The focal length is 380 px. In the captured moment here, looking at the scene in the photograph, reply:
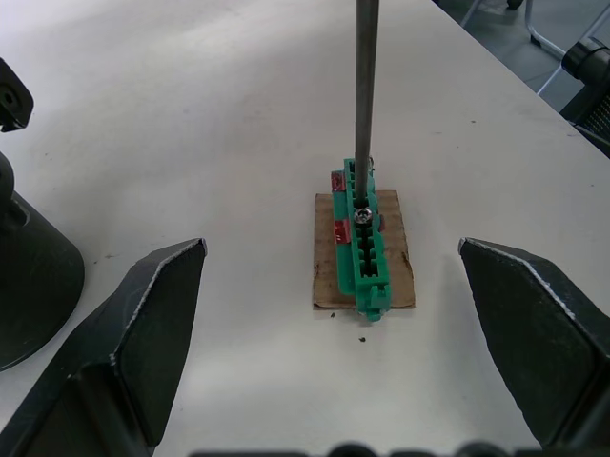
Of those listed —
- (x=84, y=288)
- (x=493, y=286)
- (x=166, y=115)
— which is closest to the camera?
(x=493, y=286)

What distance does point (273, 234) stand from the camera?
116mm

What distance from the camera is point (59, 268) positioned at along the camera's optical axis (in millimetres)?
102

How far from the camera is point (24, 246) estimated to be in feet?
0.29

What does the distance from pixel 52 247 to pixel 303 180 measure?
76 mm

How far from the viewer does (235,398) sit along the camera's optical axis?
0.291 ft

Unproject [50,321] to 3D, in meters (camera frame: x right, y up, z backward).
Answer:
(-0.068, -0.025, -0.099)

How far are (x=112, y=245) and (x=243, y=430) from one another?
7.1 centimetres

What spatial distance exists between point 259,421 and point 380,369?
0.03 m

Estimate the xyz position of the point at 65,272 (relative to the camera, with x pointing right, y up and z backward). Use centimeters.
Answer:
(-6.7, -1.3, -10.4)

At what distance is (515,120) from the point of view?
0.447 feet

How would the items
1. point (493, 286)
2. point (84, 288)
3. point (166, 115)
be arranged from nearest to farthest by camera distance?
point (493, 286) < point (84, 288) < point (166, 115)

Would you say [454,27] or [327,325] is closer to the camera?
[327,325]

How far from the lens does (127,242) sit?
11.9 centimetres

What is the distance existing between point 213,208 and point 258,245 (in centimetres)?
2.2

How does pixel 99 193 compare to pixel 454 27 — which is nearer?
pixel 99 193

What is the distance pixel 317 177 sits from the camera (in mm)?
127

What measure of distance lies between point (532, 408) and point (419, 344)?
28 millimetres

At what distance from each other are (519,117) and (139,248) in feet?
0.46

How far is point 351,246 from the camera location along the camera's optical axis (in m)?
0.10

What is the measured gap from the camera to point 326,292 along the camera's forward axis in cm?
10.0

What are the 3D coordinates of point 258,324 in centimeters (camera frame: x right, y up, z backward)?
(-1.2, -2.6, -9.9)
